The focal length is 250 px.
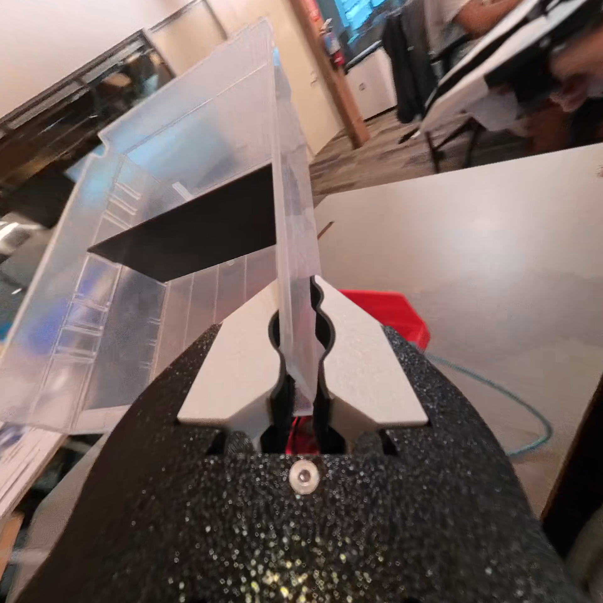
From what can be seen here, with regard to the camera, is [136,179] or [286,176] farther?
[136,179]

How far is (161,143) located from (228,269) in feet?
0.521

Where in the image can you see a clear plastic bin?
(182, 169)

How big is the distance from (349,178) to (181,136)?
303.1 cm

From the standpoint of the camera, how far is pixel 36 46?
2.540 m

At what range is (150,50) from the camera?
3.074 meters

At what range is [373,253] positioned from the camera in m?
0.539

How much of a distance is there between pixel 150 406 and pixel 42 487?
289.1 centimetres

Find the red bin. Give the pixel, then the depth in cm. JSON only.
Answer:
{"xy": [385, 310], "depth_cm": 32.3}

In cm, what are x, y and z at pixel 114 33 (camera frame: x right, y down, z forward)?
(-209.0, -299.9, 282.7)

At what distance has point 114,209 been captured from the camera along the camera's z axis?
0.836 feet

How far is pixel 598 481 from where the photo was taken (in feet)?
0.660

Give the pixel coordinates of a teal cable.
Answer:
[517,398]

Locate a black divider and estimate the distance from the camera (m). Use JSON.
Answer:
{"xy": [195, 235], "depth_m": 0.214}

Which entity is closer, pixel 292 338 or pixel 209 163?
pixel 292 338

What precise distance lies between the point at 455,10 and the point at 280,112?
1.930 metres

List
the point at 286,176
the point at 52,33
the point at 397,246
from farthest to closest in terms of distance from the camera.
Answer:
the point at 52,33, the point at 397,246, the point at 286,176

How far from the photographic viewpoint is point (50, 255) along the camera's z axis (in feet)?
0.647

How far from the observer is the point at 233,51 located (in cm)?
21.4

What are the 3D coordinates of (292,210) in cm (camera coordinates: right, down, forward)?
(-0.5, -4.8, 13.5)

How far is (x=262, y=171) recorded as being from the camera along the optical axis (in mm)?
166
